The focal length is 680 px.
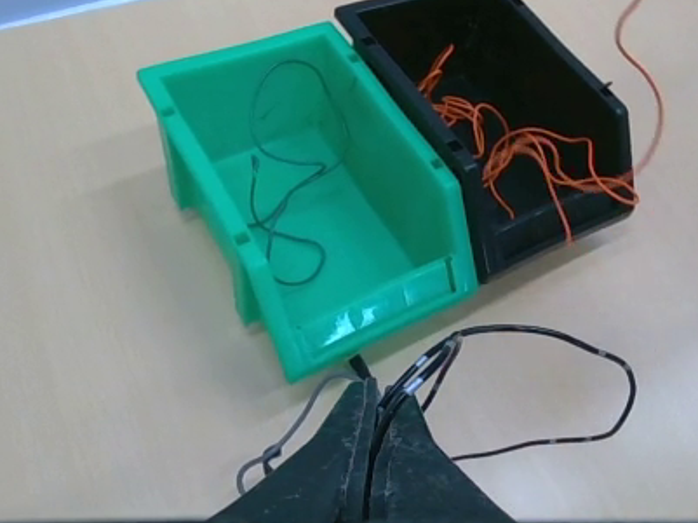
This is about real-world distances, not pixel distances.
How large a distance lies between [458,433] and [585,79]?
22.1 cm

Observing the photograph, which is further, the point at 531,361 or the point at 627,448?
the point at 531,361

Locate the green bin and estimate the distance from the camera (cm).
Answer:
(369, 309), 35.0 cm

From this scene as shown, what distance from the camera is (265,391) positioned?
37.0 centimetres

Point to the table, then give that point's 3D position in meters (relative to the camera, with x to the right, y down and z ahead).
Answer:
[56,347], at (-0.159, 0.048, 0.382)

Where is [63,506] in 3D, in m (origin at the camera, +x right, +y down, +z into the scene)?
(-0.139, 0.120, 0.335)

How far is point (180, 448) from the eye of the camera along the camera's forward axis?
1.155ft

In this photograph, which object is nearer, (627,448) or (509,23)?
(627,448)

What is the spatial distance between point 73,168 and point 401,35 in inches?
8.78

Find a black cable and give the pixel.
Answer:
(608, 356)

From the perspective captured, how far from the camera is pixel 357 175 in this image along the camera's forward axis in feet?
1.446

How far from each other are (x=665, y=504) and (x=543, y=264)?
6.25 inches

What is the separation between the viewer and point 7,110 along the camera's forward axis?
1.557 feet

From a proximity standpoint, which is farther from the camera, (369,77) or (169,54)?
(169,54)

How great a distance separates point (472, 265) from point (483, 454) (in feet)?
0.335

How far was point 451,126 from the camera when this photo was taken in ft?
1.563

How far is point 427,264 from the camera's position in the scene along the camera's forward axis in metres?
0.367

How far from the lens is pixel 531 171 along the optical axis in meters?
0.457

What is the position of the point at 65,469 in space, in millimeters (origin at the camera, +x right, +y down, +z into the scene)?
(-142, 104, 345)

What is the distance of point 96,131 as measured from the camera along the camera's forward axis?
46.7cm
